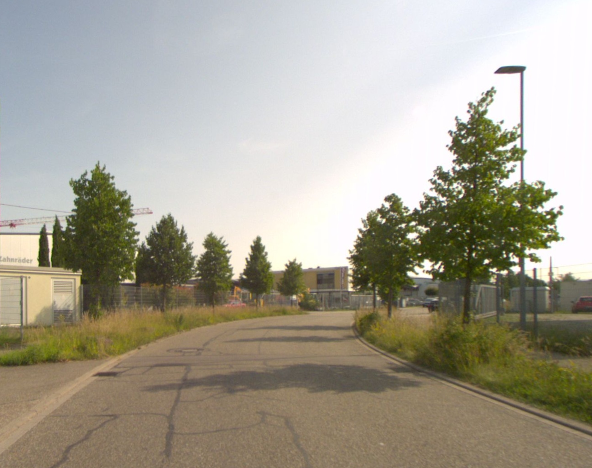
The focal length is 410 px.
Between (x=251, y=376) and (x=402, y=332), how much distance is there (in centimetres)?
639

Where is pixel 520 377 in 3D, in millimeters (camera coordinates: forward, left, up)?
(8046, -3746, -2540)

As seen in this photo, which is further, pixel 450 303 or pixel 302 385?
pixel 450 303

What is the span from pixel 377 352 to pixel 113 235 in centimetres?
855

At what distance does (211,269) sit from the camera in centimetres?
2679

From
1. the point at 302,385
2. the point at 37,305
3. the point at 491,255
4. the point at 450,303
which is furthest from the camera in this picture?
the point at 450,303

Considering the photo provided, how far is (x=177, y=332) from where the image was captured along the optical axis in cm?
1697

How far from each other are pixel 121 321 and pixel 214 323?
10221 millimetres

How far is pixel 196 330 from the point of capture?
19.3m

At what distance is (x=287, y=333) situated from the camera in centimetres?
1872

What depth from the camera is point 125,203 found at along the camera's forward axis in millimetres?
12015

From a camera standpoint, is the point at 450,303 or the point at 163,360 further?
the point at 450,303

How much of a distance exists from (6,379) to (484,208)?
1000 cm

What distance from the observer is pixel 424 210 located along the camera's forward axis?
10644mm

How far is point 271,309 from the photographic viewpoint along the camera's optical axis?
36.8 m

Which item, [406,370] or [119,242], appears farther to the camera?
[119,242]

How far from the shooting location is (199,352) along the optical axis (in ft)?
38.8

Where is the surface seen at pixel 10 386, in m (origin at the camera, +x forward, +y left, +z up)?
(6.31, 5.21, -2.73)

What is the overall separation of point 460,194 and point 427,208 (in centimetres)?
67

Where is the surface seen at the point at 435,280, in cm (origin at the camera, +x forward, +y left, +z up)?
(1034, -297, -111)

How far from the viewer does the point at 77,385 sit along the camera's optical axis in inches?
267

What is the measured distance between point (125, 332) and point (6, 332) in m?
4.71

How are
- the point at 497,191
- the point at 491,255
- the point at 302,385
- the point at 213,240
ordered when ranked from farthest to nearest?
the point at 213,240 → the point at 497,191 → the point at 491,255 → the point at 302,385
